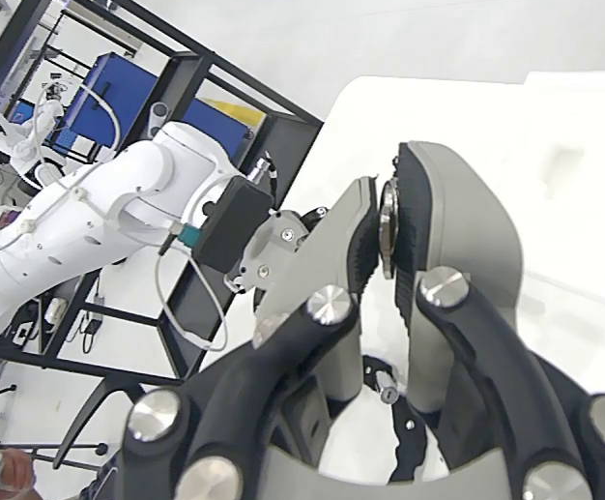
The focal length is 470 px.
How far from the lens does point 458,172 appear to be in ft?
0.336

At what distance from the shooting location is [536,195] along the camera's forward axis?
15.85 inches

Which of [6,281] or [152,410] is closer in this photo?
[152,410]

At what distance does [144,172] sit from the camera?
17.92 inches

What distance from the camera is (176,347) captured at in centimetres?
146.8

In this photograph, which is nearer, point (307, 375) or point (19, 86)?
point (307, 375)

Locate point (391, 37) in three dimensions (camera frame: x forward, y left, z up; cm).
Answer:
(180.4, -34.7, 89.0)

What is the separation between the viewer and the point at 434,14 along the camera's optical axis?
64.28 inches

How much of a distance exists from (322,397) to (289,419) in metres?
0.010

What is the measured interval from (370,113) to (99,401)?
877 mm

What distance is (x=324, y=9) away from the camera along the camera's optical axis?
2417 mm

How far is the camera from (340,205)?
11.6 cm

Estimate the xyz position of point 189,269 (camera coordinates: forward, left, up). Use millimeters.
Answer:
(1576, 354, -51)

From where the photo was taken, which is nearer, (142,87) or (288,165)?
(288,165)

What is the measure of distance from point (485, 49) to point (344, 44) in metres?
0.903

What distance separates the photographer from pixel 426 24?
1647 millimetres

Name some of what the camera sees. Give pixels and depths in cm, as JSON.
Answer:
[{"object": "key", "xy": [387, 224], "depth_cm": 11.5}]

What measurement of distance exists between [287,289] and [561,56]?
136.6 cm
